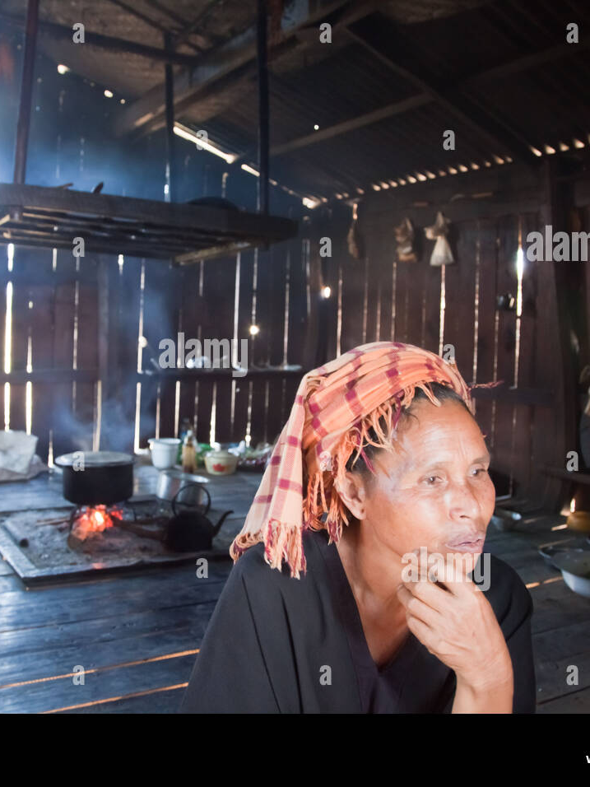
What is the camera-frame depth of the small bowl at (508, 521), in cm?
608.2
